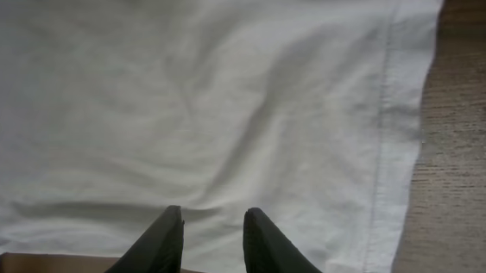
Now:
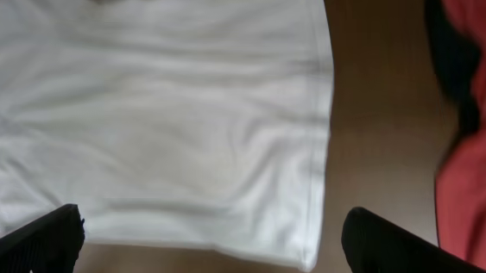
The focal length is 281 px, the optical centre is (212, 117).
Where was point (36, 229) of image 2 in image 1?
on the gripper
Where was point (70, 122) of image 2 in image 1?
out of view
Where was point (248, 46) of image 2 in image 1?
out of view
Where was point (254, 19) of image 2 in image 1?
out of view
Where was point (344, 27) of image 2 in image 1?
out of view
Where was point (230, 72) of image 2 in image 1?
out of view
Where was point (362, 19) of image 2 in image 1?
out of view
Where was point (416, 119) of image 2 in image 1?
out of view
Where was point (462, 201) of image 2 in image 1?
out of view
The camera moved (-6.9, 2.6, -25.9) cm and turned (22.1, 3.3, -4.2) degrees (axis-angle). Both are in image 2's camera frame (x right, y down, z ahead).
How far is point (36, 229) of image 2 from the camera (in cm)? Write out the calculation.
In image 1: it moves with the camera, so can't triangulate
Depth ≈ 7.2 cm
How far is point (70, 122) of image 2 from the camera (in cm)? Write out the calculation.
In image 1: out of view, so can't triangulate
Depth ≈ 50.8 cm
